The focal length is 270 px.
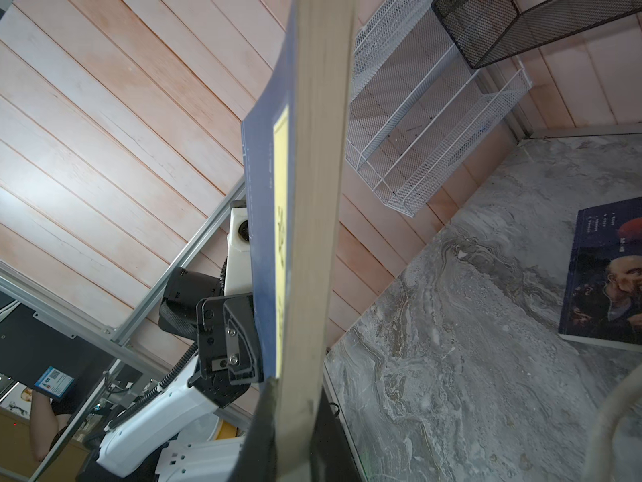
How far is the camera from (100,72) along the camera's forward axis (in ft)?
1.600

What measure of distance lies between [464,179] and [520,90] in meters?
0.201

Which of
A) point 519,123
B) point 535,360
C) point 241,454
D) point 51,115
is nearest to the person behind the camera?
point 241,454

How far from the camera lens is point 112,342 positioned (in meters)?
0.590

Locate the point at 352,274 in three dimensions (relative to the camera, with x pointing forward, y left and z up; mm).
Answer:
(724, -77, -81)

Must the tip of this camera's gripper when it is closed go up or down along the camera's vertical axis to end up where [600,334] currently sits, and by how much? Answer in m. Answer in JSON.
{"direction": "down", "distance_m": 0.059}

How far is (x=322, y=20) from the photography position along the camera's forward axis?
0.157 ft

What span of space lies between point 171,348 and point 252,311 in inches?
23.33

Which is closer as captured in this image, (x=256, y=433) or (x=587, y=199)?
(x=256, y=433)

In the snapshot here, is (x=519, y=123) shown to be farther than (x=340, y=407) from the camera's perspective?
Yes

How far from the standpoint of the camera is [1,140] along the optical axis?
0.467 meters

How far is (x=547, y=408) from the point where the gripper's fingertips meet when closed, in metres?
0.431

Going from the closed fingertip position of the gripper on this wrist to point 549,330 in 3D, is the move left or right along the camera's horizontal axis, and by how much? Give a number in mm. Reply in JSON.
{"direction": "right", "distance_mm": 333}

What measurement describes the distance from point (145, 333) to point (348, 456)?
2.421 ft

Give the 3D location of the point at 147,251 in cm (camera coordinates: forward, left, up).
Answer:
(58.8, 40.2, -2.2)

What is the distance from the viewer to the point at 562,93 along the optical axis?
60.0 centimetres

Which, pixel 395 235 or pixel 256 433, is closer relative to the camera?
pixel 256 433

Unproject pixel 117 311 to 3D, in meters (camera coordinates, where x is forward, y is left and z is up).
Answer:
(0.601, 0.488, -0.157)

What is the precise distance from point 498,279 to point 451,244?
14.4cm

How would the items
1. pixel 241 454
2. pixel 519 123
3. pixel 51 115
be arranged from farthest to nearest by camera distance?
1. pixel 519 123
2. pixel 51 115
3. pixel 241 454

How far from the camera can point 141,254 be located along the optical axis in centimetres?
58.5

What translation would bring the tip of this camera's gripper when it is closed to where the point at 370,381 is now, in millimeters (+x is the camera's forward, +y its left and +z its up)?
(485, -110, -225)

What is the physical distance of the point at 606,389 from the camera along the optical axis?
1.150 ft

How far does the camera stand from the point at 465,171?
711 millimetres

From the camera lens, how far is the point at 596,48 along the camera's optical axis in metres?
0.510

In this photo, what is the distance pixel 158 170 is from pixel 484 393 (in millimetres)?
705

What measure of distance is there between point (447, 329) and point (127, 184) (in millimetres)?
708
